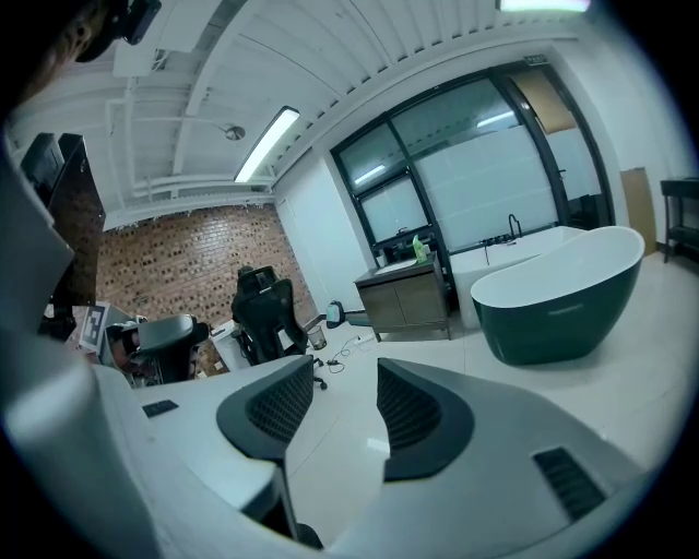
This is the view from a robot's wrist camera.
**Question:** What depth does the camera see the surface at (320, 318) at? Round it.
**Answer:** ~3.1 m

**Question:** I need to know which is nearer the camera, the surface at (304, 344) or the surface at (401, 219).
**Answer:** the surface at (304, 344)

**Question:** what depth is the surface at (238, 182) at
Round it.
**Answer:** ~1.9 m

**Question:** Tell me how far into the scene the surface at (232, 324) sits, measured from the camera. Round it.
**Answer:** ~1.6 m

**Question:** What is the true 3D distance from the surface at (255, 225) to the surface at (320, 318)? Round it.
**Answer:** ~2.0 m

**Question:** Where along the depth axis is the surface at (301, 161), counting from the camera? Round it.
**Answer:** ~2.2 m

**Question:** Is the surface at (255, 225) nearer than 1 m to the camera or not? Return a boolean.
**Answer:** false

